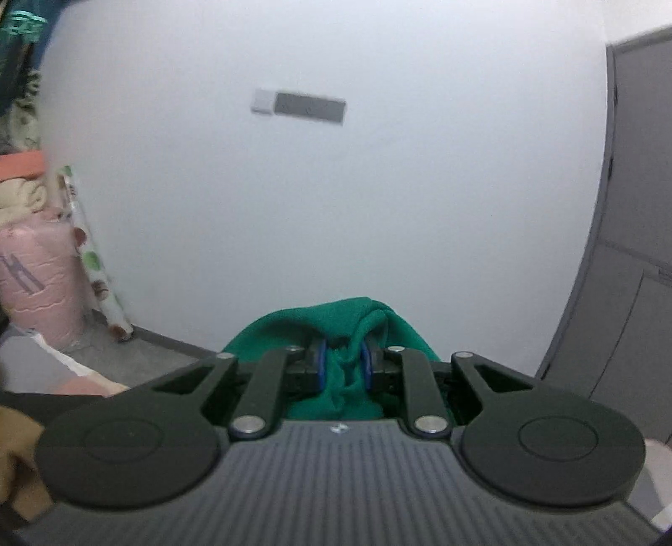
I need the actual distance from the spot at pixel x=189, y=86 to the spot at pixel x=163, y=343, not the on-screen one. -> Roughly 117.8 centimeters.
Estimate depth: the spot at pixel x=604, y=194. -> About 108.3 centimeters from the camera.
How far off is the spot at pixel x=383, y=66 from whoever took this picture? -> I'd estimate 99.7 centimeters.
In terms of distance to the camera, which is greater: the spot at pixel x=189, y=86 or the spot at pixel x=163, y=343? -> The spot at pixel x=163, y=343, by depth.
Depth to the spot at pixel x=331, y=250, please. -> 119.5 centimeters or so.
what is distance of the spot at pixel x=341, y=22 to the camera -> The camera is 93.5 centimeters from the spot at pixel x=341, y=22.
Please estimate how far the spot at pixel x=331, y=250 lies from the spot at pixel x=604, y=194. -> My estimate is 135.9 centimeters.
